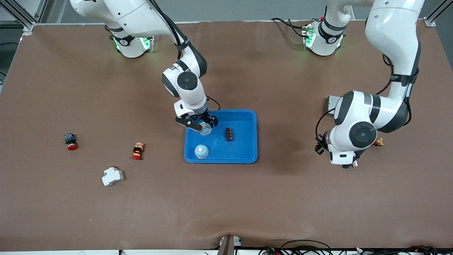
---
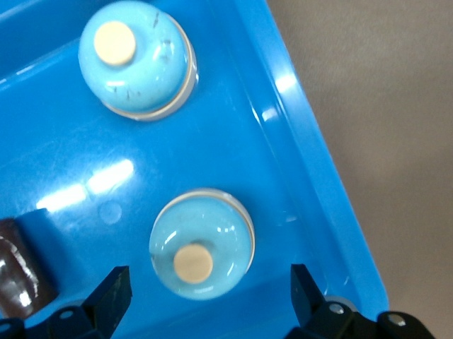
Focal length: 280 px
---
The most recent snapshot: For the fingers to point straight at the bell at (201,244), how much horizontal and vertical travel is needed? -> 0.003 m left, then 0.025 m up
